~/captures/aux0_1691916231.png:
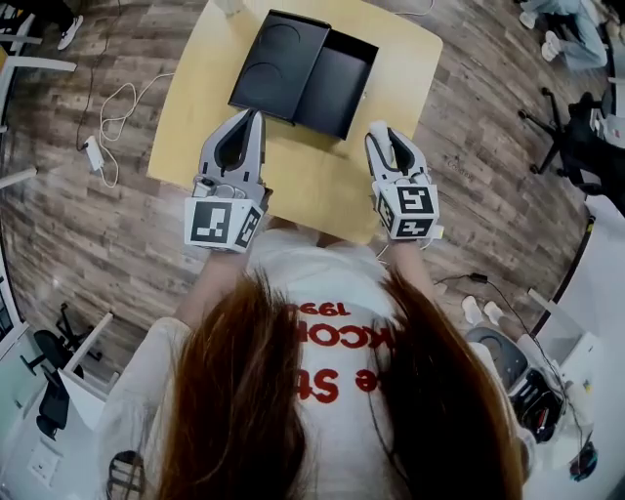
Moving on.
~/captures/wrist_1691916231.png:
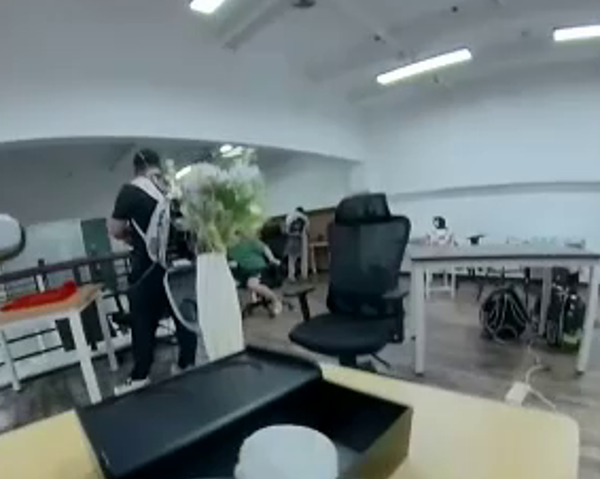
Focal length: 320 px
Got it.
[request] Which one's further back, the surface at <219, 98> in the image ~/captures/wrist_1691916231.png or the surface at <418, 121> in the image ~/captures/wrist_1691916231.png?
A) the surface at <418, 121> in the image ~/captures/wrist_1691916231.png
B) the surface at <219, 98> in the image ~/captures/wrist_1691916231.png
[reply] A
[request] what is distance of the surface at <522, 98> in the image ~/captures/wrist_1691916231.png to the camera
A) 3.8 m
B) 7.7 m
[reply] A
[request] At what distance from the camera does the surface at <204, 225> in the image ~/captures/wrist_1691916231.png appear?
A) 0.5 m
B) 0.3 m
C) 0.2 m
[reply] A
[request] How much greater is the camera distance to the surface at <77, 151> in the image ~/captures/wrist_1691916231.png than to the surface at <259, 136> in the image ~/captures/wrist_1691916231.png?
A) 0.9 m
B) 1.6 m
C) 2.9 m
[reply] B
